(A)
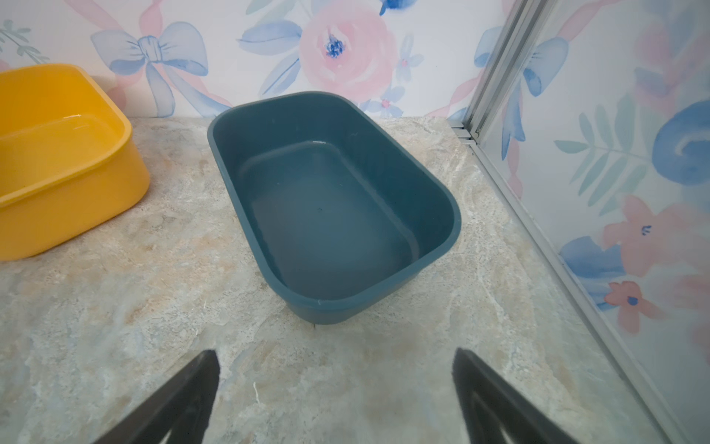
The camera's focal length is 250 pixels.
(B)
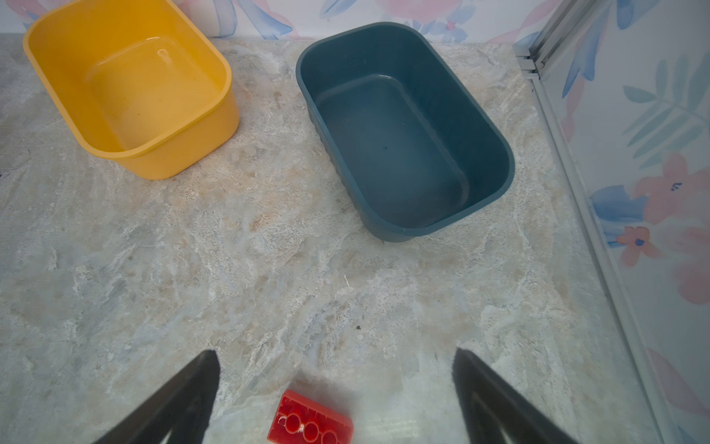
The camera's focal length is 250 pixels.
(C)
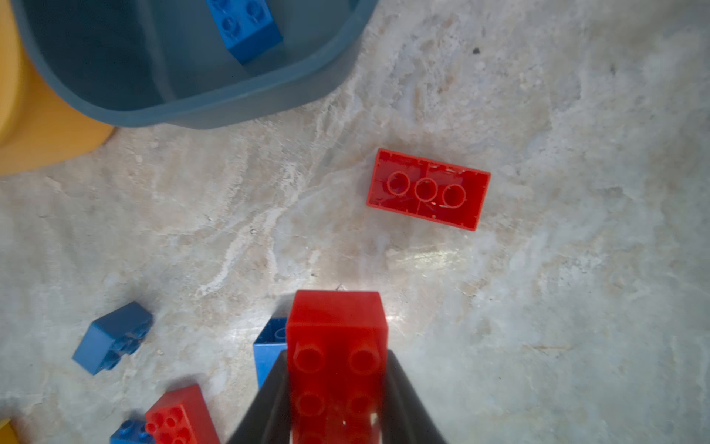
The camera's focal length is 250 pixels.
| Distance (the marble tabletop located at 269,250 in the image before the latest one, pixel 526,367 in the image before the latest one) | 280 millimetres |
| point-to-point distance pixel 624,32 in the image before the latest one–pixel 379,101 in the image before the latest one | 317 millimetres |
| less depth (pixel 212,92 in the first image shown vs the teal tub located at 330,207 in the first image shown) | The teal tub located at 330,207 in the first image shown |
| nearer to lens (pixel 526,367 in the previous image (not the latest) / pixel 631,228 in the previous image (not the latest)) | Pixel 526,367 in the previous image (not the latest) |
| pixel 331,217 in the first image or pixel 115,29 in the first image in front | Pixel 331,217 in the first image |
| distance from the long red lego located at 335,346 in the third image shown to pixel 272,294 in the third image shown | 118 millimetres |
